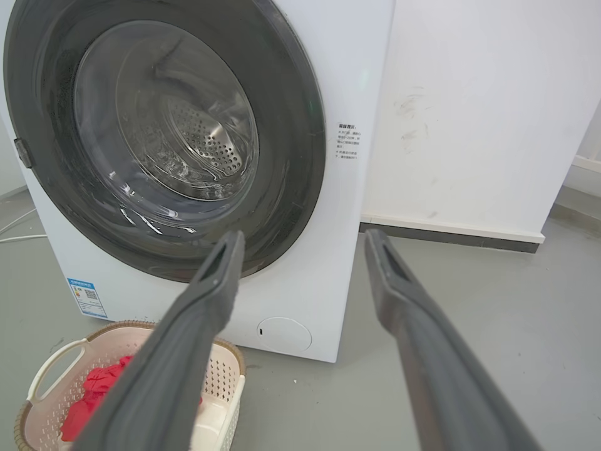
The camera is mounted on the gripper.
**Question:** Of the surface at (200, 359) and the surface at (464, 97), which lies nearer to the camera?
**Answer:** The surface at (200, 359)

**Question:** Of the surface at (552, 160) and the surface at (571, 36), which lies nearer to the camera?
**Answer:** The surface at (571, 36)

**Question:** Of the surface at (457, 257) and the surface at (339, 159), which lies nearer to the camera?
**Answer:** The surface at (339, 159)

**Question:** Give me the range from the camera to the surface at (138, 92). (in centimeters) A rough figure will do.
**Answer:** 47 cm

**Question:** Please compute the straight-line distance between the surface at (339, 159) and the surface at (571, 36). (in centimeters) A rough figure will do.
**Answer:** 82 cm

